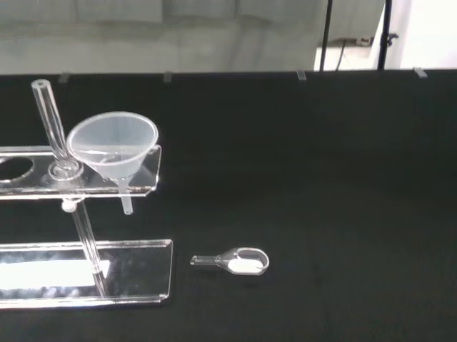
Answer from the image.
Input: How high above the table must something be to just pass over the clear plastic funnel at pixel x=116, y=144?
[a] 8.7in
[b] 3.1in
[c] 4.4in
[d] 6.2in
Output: [a] 8.7in
